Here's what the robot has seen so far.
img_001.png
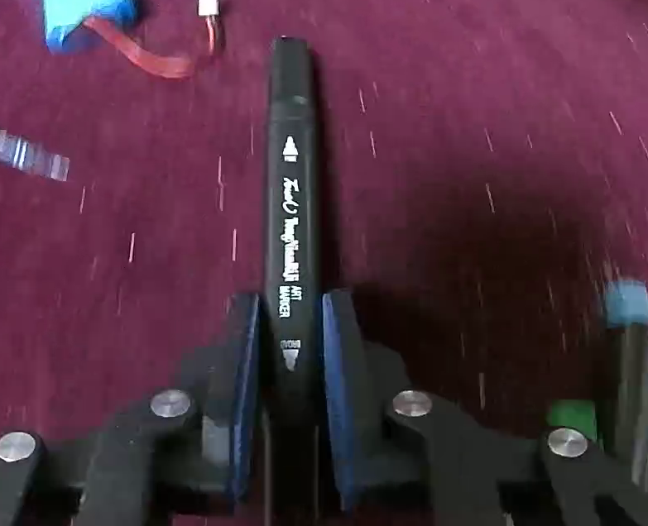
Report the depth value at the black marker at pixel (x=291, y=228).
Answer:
130 mm.
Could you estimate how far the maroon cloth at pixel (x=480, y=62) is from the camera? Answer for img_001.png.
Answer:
166 mm.
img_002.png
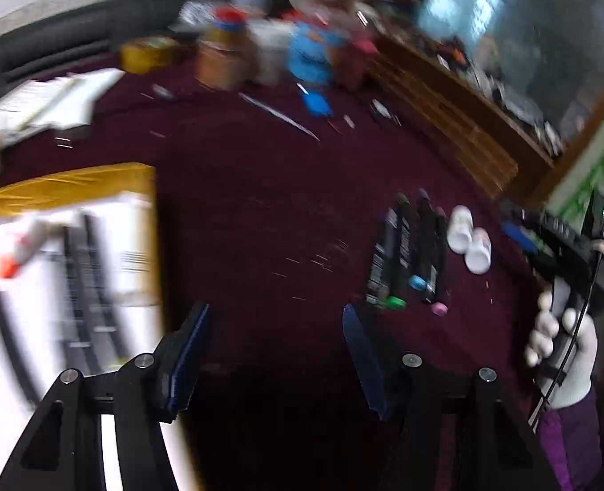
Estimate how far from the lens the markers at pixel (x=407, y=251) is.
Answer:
267 mm.
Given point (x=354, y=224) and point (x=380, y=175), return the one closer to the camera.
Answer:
Point (x=354, y=224).
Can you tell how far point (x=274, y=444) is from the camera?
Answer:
147 mm.
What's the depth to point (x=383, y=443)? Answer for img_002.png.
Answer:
163 mm.
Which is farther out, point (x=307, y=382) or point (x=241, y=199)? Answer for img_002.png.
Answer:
Point (x=241, y=199).
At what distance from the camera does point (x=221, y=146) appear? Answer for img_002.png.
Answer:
296 mm.
